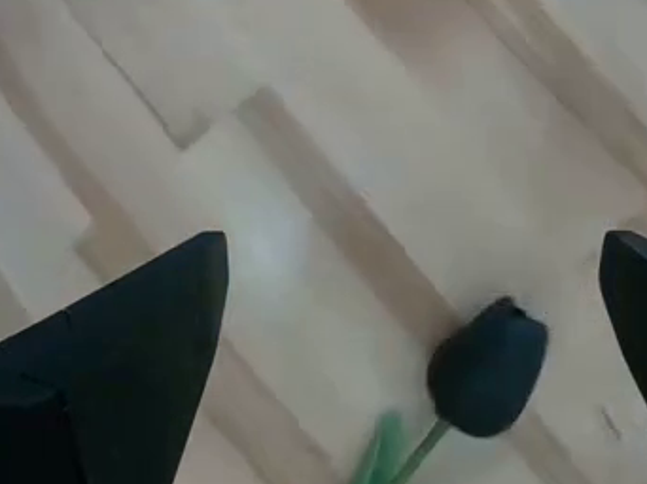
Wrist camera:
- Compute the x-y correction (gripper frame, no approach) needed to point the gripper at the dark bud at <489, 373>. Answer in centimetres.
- It's 3 centimetres right and 8 centimetres down.
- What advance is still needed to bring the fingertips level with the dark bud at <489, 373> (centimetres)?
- The dark bud at <489, 373> is 7 centimetres ahead.
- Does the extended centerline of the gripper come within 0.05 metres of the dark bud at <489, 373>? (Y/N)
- N.
